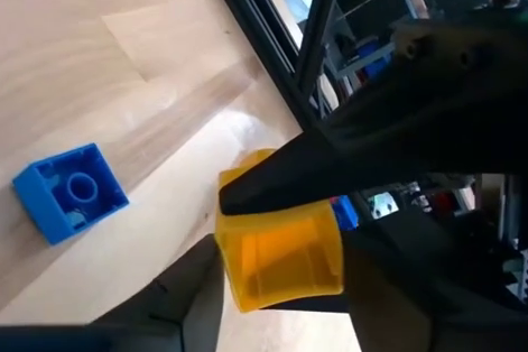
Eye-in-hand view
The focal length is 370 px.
1. Suppose the small blue block near (68,191) and a cup placed at the exact middle of the image trade positions. Which way does the small blue block near (68,191) travel, right or left?
right
2. In a mirror-image copy of this picture, where would the yellow block near (280,244) be relative to the small blue block near (68,191): left or right?
left
